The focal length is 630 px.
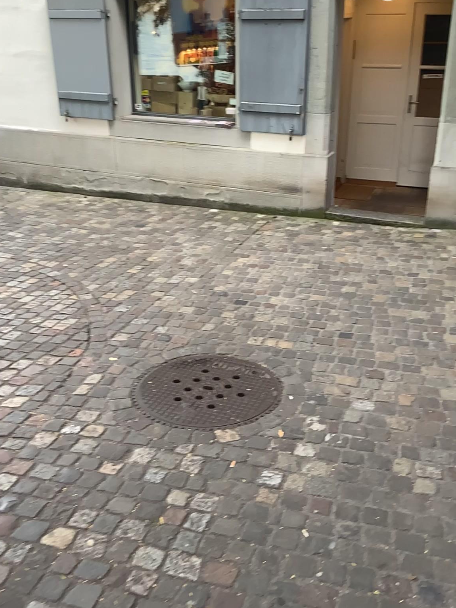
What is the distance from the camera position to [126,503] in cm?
233

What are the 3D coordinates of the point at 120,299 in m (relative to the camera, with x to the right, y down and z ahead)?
(-0.73, -0.03, 4.28)

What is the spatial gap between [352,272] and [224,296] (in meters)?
1.00

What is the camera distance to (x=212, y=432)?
109 inches

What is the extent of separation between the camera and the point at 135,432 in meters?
2.78

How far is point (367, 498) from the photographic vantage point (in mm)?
2331

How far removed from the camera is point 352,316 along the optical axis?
3872 millimetres

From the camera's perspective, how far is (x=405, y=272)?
455 centimetres

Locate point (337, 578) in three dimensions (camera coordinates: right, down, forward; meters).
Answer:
(0.34, 0.84, 1.98)

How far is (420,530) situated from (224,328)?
1864mm

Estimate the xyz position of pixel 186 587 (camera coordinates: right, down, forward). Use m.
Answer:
(-0.13, 0.86, 1.97)

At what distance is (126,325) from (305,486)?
71.4 inches

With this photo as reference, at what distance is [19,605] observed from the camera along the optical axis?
75.7 inches

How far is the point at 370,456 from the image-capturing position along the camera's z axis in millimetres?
2569

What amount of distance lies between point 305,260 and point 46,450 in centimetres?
277

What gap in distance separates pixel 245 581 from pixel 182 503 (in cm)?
43

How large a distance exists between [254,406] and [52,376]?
1.09 metres

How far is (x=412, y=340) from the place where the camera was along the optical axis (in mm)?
3547
